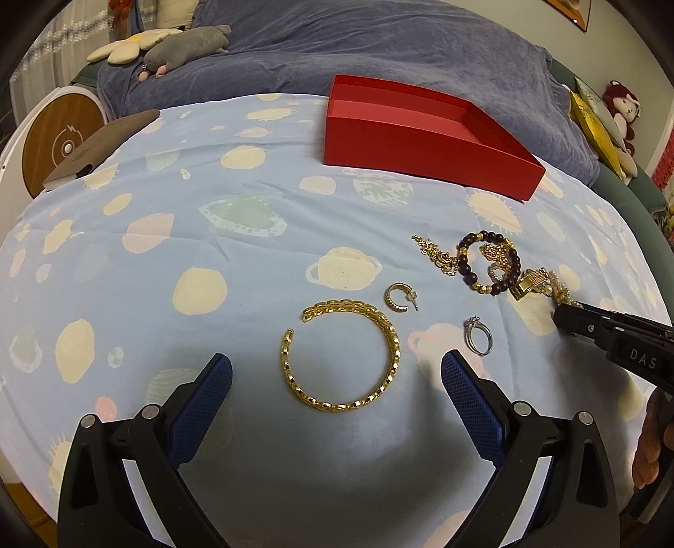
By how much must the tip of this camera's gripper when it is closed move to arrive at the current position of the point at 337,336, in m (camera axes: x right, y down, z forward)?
(0.000, -0.007, 0.002)

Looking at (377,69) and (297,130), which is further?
(377,69)

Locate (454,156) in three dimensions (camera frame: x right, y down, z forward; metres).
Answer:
(0.109, -0.119, 0.207)

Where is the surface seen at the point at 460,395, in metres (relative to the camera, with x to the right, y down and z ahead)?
(0.050, 0.046, 0.091)

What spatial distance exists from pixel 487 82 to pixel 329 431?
1.356m

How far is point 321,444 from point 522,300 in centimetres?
16.7

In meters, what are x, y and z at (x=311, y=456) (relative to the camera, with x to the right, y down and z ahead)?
(-0.012, 0.077, 0.097)

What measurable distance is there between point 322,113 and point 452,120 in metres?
0.239

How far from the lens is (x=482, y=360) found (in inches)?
5.14

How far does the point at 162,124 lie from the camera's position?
0.282 metres

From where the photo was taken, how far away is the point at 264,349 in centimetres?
12.4

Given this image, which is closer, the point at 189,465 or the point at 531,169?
the point at 189,465

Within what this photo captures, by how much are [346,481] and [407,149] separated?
0.805 ft

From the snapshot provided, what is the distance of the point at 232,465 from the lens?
8.9 cm

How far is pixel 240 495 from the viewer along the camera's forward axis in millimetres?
81

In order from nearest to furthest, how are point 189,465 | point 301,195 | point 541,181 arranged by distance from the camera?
point 189,465
point 301,195
point 541,181

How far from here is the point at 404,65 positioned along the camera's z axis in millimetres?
707

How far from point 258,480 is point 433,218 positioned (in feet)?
0.684

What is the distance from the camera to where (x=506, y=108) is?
657mm

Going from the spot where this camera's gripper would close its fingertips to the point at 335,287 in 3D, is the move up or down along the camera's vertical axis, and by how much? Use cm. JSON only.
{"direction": "up", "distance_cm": 3.3}

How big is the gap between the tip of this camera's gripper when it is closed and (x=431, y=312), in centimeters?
5.9

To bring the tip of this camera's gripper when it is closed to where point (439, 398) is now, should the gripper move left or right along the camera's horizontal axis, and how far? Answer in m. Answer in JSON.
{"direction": "right", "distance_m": 0.052}

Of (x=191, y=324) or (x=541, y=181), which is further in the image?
(x=541, y=181)

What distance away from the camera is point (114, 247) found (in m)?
0.148

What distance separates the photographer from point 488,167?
8.33 inches

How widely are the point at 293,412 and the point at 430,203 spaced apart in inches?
7.44

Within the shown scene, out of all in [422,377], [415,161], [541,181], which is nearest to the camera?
[422,377]
